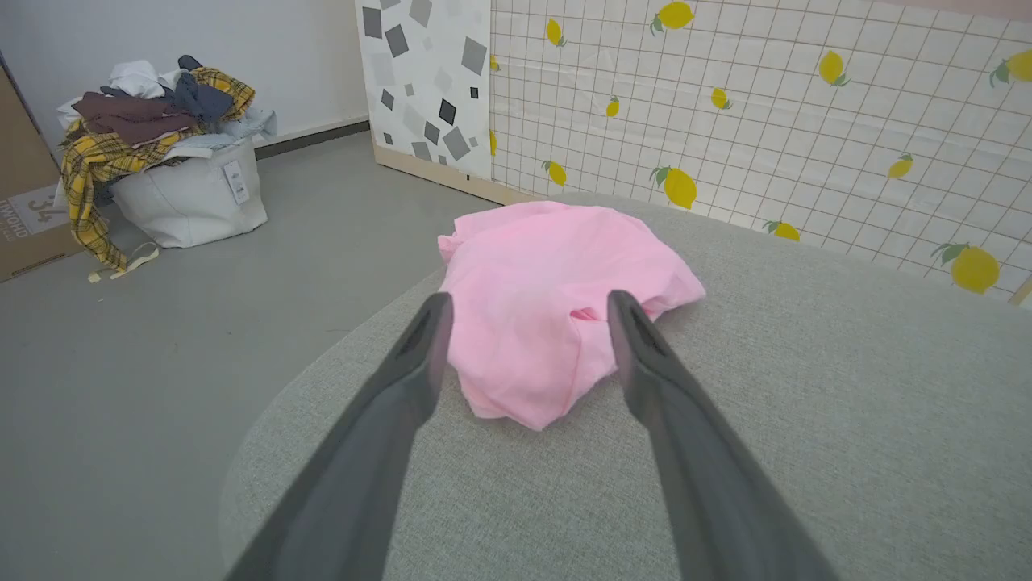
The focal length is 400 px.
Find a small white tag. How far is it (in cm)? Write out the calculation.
Position in the image: (235, 176)
Opposite edges: (229, 163), (245, 201)
Size in pixels = sqrt((245 - 229)^2 + (201 - 163)^2) = 41 px
Real size: about 10.5 cm
Distance = focal length * real size / size in pixels = 400 * 10.5 / 41 = 102.4 cm
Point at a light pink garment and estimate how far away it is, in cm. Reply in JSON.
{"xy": [538, 255], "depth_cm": 30.9}
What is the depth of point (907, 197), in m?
0.735
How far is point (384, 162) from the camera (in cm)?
152.3
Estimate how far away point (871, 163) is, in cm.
74.3
